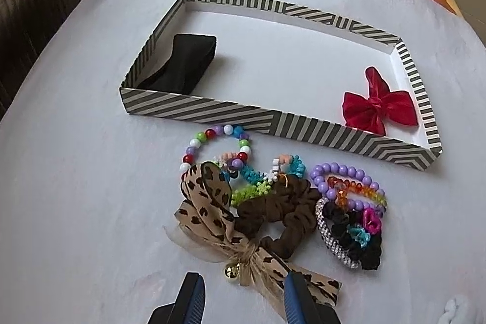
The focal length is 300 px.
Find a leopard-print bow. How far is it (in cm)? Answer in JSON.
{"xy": [205, 218], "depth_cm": 21.1}
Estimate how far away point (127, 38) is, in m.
0.335
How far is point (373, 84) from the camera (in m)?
0.299
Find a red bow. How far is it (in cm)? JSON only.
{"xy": [396, 105], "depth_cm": 30.4}
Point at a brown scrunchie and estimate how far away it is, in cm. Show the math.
Position in the image: (292, 198)
Endpoints: (262, 196), (305, 235)
Size in the image = sqrt((305 - 262)^2 + (235 - 196)^2) = 58 px
Actual size: about 4.5 cm
Depth = focal length * actual size / size in the image = 300 * 4.5 / 58 = 23.3 cm
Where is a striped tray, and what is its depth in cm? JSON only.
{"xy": [192, 108], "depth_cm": 26.3}
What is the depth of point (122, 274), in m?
0.215
